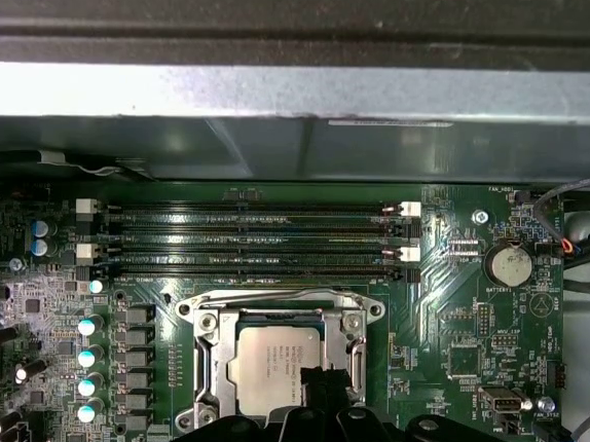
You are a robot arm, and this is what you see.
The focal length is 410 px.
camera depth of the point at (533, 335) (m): 0.201
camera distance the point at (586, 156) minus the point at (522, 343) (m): -0.064
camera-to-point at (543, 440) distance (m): 0.194
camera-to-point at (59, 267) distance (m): 0.199
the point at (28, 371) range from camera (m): 0.188
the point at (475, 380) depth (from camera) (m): 0.201
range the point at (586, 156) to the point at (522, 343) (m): 0.107
